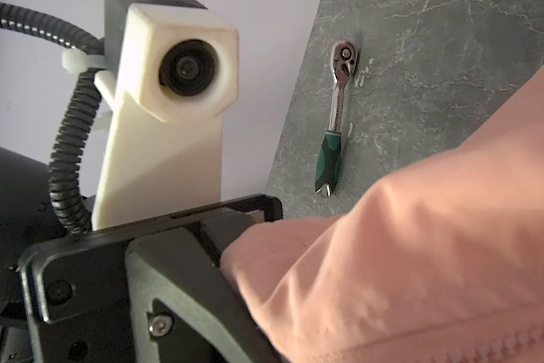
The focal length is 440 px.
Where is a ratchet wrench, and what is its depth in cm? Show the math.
Pixel: (337, 113)
Edges: (326, 196), (347, 41)
Span in pixels = sqrt((347 - 326)**2 + (196 - 41)**2) = 156 px
True span ~ 15.5 cm
Distance from the camera = focal length * true span / span in pixels = 440 * 15.5 / 156 = 43.7 cm
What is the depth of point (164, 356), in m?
0.144
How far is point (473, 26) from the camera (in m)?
0.327
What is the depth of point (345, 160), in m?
0.454
